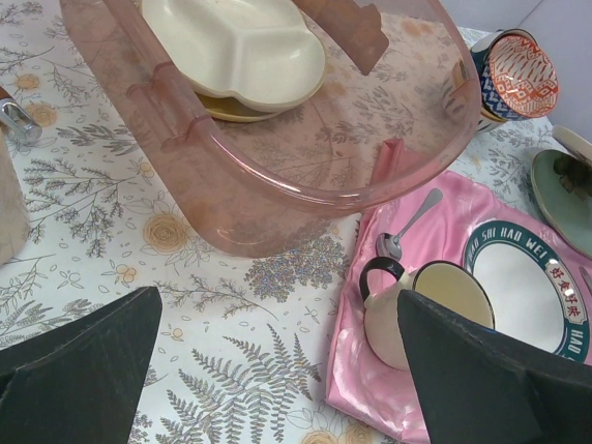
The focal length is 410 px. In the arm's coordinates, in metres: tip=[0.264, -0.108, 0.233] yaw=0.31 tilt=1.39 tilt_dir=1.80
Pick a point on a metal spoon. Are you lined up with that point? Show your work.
Metal spoon: at (387, 244)
Going straight down, the gripper lands at: (177, 387)
Error right in the image ≈ 0.202 m
Error up in the image ≈ 0.159 m
Image right, in the arm's axes = (cos(yaw), sin(yaw)) = (cos(0.31), sin(0.31)) = (0.952, 0.305)
Image up, in the arm's axes = (-sin(yaw), cos(yaw)) = (-0.305, 0.952)
Move = error right · image right + error up · image up = 0.202 · (0.952, 0.305) + 0.159 · (-0.305, 0.952) = (0.144, 0.213) m
Goal = tip + move = (0.264, -0.108) + (0.144, 0.213) = (0.408, 0.105) m
Length of the move = √(0.144² + 0.213²) = 0.257 m
Lined up (within 0.02 m)? 0.257 ≥ 0.02, so no
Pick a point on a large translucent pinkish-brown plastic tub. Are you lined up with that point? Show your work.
Large translucent pinkish-brown plastic tub: at (261, 187)
Going straight down, the gripper lands at: (177, 387)
Error right in the image ≈ 0.011 m
Error up in the image ≈ 0.091 m
Image right, in the arm's axes = (cos(yaw), sin(yaw)) = (cos(0.31), sin(0.31)) = (0.952, 0.305)
Image up, in the arm's axes = (-sin(yaw), cos(yaw)) = (-0.305, 0.952)
Move = error right · image right + error up · image up = 0.011 · (0.952, 0.305) + 0.091 · (-0.305, 0.952) = (-0.017, 0.090) m
Goal = tip + move = (0.264, -0.108) + (-0.017, 0.090) = (0.247, -0.018) m
Length of the move = √((-0.017)² + 0.090²) = 0.092 m
Lined up (within 0.02 m)? 0.092 ≥ 0.02, so no
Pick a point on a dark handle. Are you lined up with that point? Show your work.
Dark handle: at (380, 263)
Going straight down, the gripper lands at: (177, 387)
Error right in the image ≈ 0.152 m
Error up in the image ≈ 0.105 m
Image right, in the arm's axes = (cos(yaw), sin(yaw)) = (cos(0.31), sin(0.31)) = (0.952, 0.305)
Image up, in the arm's axes = (-sin(yaw), cos(yaw)) = (-0.305, 0.952)
Move = error right · image right + error up · image up = 0.152 · (0.952, 0.305) + 0.105 · (-0.305, 0.952) = (0.113, 0.146) m
Goal = tip + move = (0.264, -0.108) + (0.113, 0.146) = (0.377, 0.038) m
Length of the move = √(0.113² + 0.146²) = 0.185 m
Lined up (within 0.02 m)? 0.185 ≥ 0.02, so no
